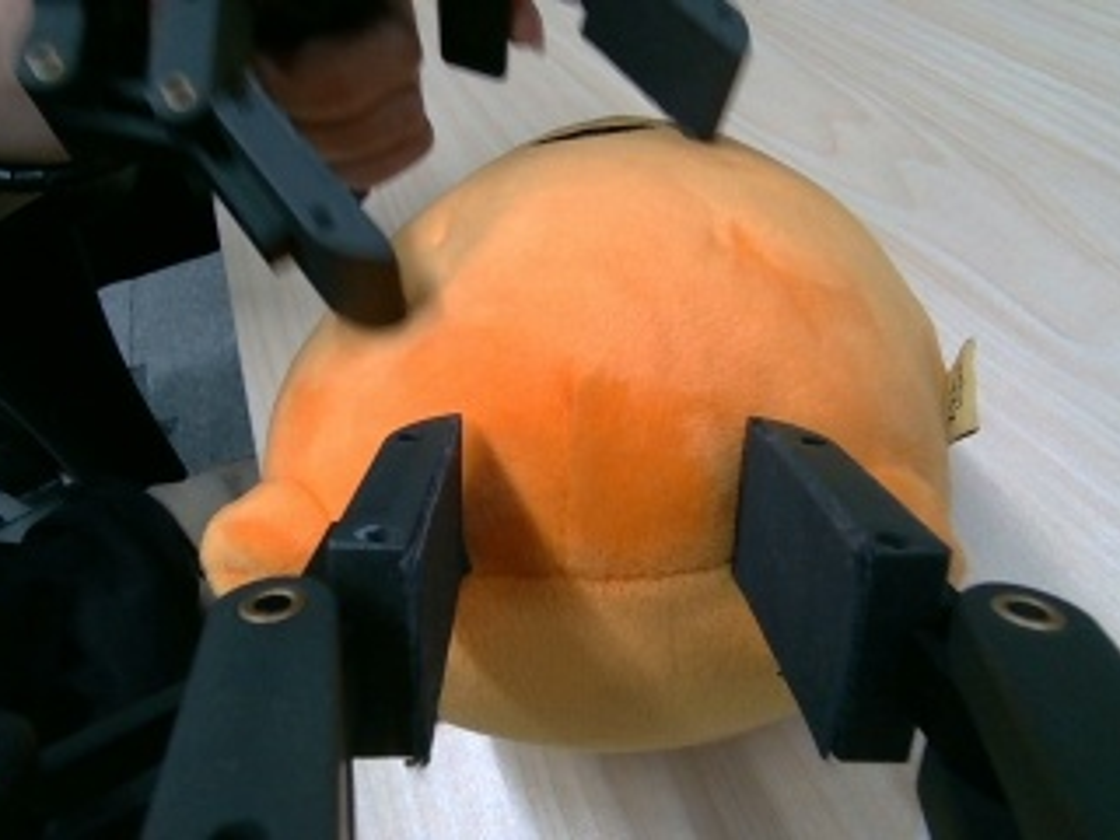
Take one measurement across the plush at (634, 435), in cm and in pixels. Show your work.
True size ≈ 11.3 cm
Edge pixels: (468, 727), (786, 168)
Apparent size = √((786 - 468)² + (727 - 168)²) = 643 px
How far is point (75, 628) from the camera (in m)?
0.274
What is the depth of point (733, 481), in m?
0.099
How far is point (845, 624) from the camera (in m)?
0.070
